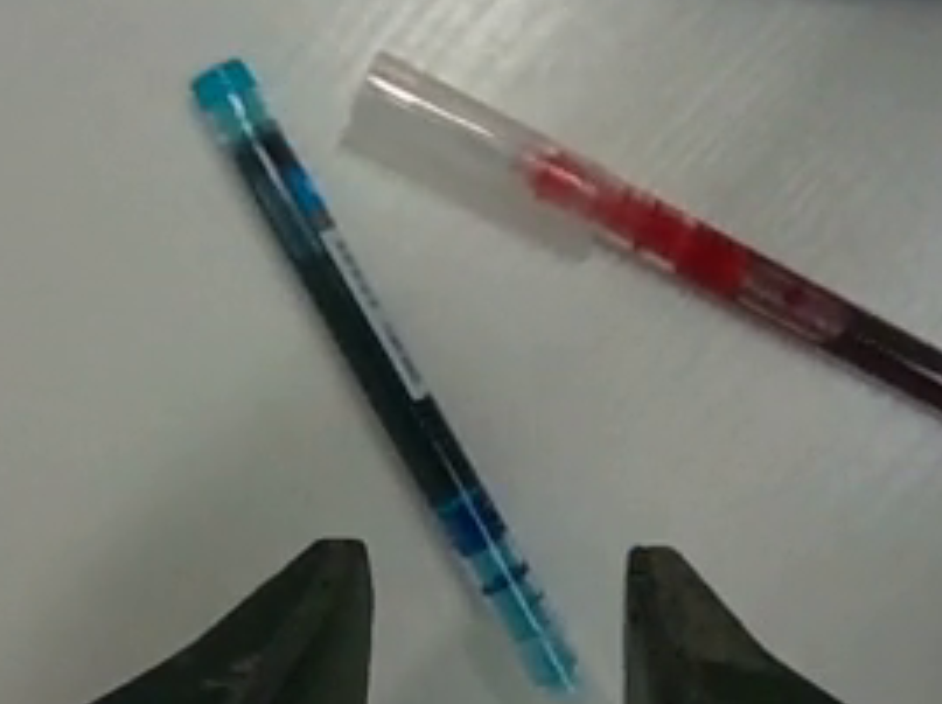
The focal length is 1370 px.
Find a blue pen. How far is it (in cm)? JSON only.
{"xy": [229, 99], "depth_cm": 20.6}
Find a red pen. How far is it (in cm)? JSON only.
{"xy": [421, 127], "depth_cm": 21.5}
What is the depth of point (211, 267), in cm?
21.4
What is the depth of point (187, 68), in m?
0.210
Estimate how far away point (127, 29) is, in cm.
20.9
